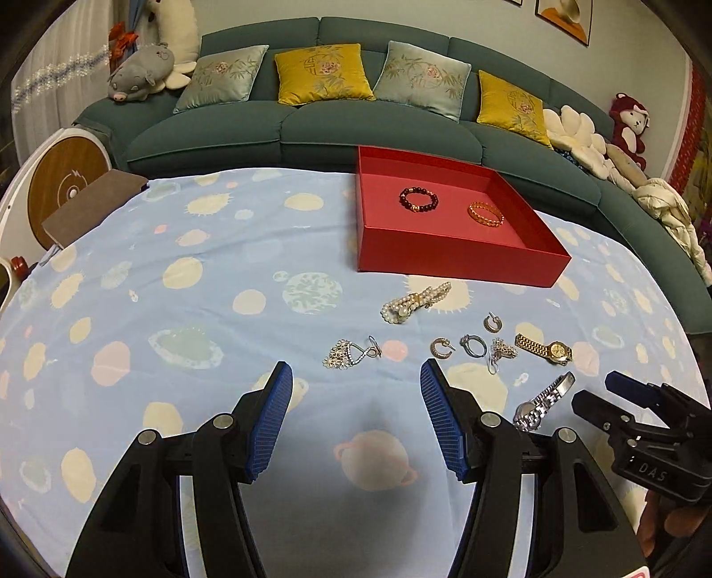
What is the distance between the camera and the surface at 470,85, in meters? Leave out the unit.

0.992

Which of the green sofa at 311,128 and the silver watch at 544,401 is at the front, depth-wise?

silver watch

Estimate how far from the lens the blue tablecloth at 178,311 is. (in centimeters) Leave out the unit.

20.4

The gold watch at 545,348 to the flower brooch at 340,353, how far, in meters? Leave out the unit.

0.190

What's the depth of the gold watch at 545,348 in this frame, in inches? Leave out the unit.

8.4

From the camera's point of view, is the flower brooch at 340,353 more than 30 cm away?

no

